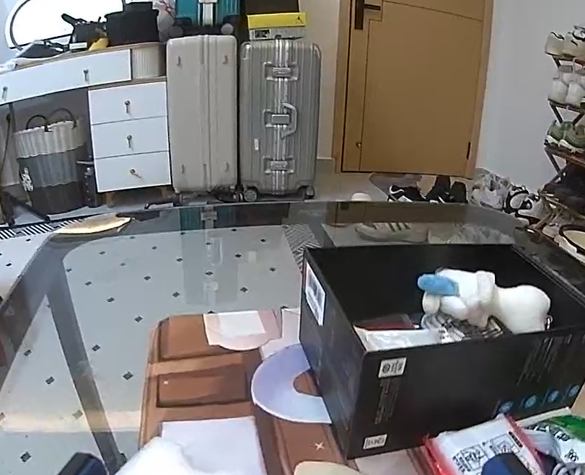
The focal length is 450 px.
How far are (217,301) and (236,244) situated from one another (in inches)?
5.25

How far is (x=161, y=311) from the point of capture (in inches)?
14.30

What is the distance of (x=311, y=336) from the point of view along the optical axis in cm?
28.1

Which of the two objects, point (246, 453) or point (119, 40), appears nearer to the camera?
point (246, 453)

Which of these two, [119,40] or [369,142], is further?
[369,142]

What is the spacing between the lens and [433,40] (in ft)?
7.631

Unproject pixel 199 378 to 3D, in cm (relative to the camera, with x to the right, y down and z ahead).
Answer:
(-6.2, 9.2, 27.8)

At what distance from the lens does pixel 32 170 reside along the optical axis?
72.62 inches

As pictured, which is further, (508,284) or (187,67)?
(187,67)

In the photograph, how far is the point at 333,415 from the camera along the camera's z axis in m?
0.237

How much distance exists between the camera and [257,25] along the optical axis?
1.822 m

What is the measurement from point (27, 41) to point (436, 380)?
2.410m

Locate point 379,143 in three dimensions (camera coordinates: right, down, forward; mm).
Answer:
(499, -567, 2541)

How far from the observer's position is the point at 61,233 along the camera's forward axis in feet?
1.765

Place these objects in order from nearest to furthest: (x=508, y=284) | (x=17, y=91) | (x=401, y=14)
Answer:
(x=508, y=284) < (x=17, y=91) < (x=401, y=14)

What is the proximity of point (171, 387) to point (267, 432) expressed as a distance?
7.4 cm

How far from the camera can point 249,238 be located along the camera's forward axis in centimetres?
52.1

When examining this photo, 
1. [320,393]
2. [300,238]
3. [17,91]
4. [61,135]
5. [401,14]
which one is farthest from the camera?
[401,14]

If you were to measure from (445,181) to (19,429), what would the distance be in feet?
6.917

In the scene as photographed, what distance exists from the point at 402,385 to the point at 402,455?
5.4 centimetres

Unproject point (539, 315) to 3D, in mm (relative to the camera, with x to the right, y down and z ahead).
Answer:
(173, 47, 273)

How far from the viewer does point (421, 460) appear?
0.217 m

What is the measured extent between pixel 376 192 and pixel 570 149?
0.987 metres
